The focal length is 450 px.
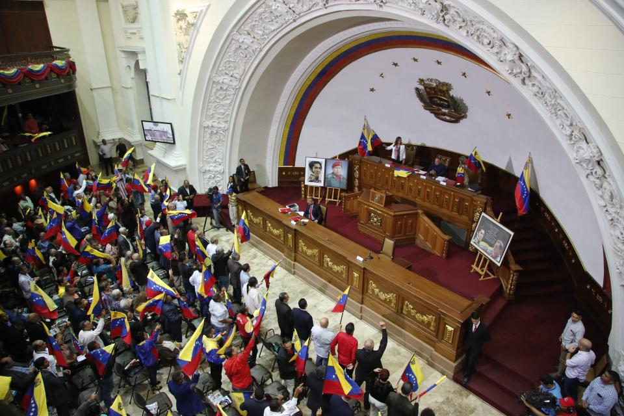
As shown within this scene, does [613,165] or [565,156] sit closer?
[613,165]

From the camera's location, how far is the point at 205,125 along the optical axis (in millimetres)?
13328

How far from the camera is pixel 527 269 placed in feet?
29.9

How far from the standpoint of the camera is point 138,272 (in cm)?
851

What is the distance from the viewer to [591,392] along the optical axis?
576cm

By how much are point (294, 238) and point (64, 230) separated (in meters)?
4.71

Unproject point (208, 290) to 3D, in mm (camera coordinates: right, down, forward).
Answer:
(-1774, 1407, 7629)

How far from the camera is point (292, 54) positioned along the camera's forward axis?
1198 cm

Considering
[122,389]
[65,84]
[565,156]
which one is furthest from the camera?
[65,84]

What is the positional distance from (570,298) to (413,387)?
4657mm

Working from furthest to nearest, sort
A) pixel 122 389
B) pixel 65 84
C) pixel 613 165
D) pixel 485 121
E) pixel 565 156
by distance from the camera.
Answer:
pixel 65 84 → pixel 485 121 → pixel 565 156 → pixel 122 389 → pixel 613 165

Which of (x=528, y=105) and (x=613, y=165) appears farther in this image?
(x=528, y=105)

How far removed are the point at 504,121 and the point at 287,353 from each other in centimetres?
765

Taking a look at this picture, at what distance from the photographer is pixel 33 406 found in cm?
540

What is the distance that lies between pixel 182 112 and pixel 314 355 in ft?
29.9

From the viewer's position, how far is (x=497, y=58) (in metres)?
6.83

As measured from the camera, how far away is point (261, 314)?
22.1ft

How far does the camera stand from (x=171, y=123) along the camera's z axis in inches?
563

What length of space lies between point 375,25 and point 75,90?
10833 millimetres

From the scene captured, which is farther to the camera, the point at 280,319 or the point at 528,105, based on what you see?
the point at 528,105

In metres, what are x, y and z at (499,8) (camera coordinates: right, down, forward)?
(2.71, -2.89, 6.44)

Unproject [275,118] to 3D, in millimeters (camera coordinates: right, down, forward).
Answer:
(-1146, -2789, 13914)

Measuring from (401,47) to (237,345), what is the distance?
324 inches
